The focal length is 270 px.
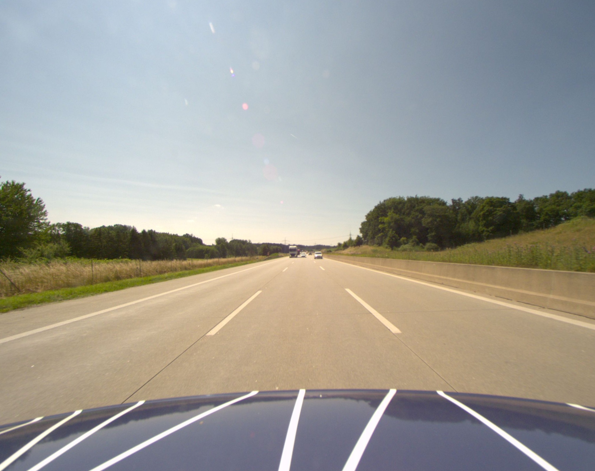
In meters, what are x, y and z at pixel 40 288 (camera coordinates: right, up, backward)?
(-12.76, -2.69, -13.44)

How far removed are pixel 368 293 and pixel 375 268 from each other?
1256 cm

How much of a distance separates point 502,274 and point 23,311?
15552 mm

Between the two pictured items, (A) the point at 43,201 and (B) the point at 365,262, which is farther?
(A) the point at 43,201

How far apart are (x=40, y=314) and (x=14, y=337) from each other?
301cm

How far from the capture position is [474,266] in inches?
398

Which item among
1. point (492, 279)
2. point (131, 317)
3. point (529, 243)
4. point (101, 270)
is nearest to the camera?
point (131, 317)

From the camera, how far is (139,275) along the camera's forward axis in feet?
69.5

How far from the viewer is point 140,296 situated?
1150cm

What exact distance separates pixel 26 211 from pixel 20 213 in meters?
1.24

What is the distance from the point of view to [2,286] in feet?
39.3

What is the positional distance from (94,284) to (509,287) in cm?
2070

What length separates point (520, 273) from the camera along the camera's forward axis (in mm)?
7272

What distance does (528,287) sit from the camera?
274 inches

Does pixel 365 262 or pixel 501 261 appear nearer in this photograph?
pixel 501 261

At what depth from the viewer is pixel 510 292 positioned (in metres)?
7.51

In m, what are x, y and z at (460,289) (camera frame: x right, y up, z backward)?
(6.19, -2.06, -9.92)

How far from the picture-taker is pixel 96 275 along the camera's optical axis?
56.4 ft

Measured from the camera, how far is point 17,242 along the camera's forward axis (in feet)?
121

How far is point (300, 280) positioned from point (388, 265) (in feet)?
23.7

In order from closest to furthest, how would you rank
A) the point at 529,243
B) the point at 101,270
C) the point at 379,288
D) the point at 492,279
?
the point at 492,279, the point at 379,288, the point at 101,270, the point at 529,243

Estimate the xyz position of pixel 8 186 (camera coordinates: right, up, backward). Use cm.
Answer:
(-4121, 689, -3988)

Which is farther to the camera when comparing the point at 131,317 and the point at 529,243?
the point at 529,243
